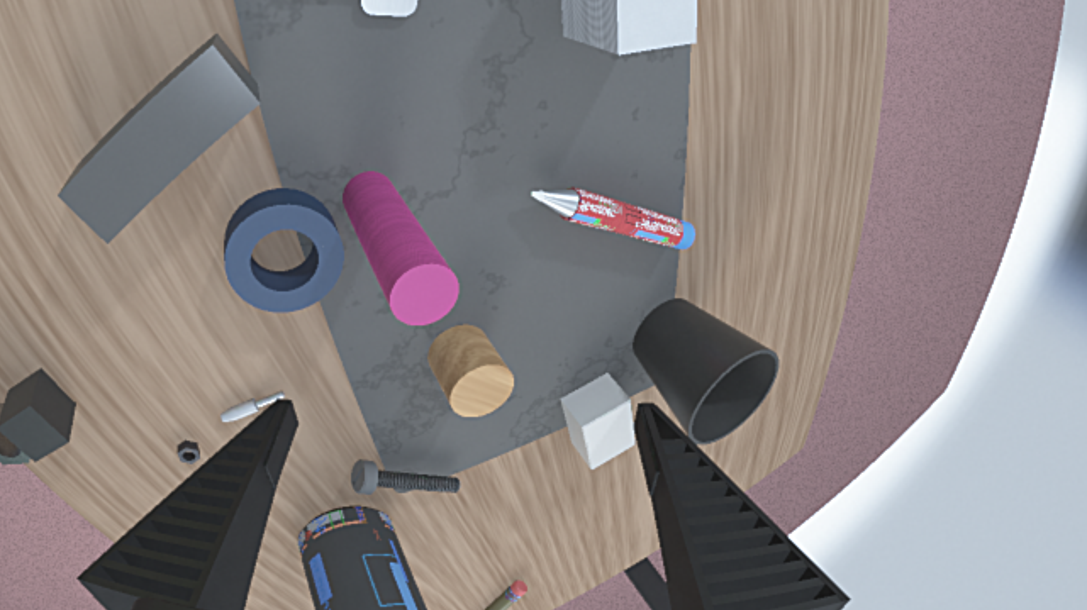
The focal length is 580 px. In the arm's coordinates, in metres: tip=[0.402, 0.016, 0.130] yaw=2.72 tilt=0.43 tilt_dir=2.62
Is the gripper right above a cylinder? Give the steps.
Cylinder: at (399, 251)
Going straight down, the gripper lands at: (342, 182)
Error right in the image ≈ 0.006 m
Error up in the image ≈ 0.003 m
Image right, in the arm's axes = (cos(yaw), sin(yaw)) = (cos(2.72), sin(2.72)) = (-0.912, 0.409)
Image up, in the arm's axes = (-sin(yaw), cos(yaw)) = (-0.409, -0.912)
Move = error right × image right + error up × image up = 0.006 × (-0.912, 0.409) + 0.003 × (-0.409, -0.912) = (-0.007, 0.000) m
New position = tip + move = (0.402, 0.016) + (-0.007, 0.000) = (0.395, 0.016) m
Distance to move = √((-0.007)² + 0.000²) = 0.007 m
Lined up (within 0.02 m)? 0.007 < 0.02, so yes
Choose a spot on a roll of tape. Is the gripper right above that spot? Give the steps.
Roll of tape: at (294, 280)
Going straight down, the gripper lands at: (342, 182)
Error right in the image ≈ -0.032 m
Error up in the image ≈ -0.039 m
Image right, in the arm's axes = (cos(yaw), sin(yaw)) = (cos(2.72), sin(2.72)) = (-0.912, 0.409)
Image up, in the arm's axes = (-sin(yaw), cos(yaw)) = (-0.409, -0.912)
Move = error right × image right + error up × image up = -0.032 × (-0.912, 0.409) + (-0.039) × (-0.409, -0.912) = (0.045, 0.022) m
New position = tip + move = (0.402, 0.016) + (0.045, 0.022) = (0.447, 0.038) m
Distance to move = √(0.045² + 0.022²) = 0.050 m
Lined up (within 0.02 m)? 0.050 ≥ 0.02, so no
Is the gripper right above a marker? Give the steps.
Marker: at (618, 217)
Going straight down, the gripper lands at: (342, 182)
Error right in the image ≈ 0.146 m
Error up in the image ≈ -0.041 m
Image right, in the arm's axes = (cos(yaw), sin(yaw)) = (cos(2.72), sin(2.72)) = (-0.912, 0.409)
Image up, in the arm's axes = (-sin(yaw), cos(yaw)) = (-0.409, -0.912)
Move = error right × image right + error up × image up = 0.146 × (-0.912, 0.409) + (-0.041) × (-0.409, -0.912) = (-0.116, 0.097) m
New position = tip + move = (0.402, 0.016) + (-0.116, 0.097) = (0.286, 0.113) m
Distance to move = √((-0.116)² + 0.097²) = 0.151 m
Lined up (within 0.02 m)? 0.151 ≥ 0.02, so no
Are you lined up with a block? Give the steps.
Block: at (160, 138)
Going straight down, the gripper lands at: (342, 182)
Error right in the image ≈ -0.072 m
Error up in the image ≈ 0.049 m
Image right, in the arm's axes = (cos(yaw), sin(yaw)) = (cos(2.72), sin(2.72)) = (-0.912, 0.409)
Image up, in the arm's axes = (-sin(yaw), cos(yaw)) = (-0.409, -0.912)
Move = error right × image right + error up × image up = -0.072 × (-0.912, 0.409) + 0.049 × (-0.409, -0.912) = (0.046, -0.074) m
New position = tip + move = (0.402, 0.016) + (0.046, -0.074) = (0.448, -0.058) m
Distance to move = √(0.046² + (-0.074)²) = 0.087 m
Lined up (within 0.02 m)? 0.087 ≥ 0.02, so no
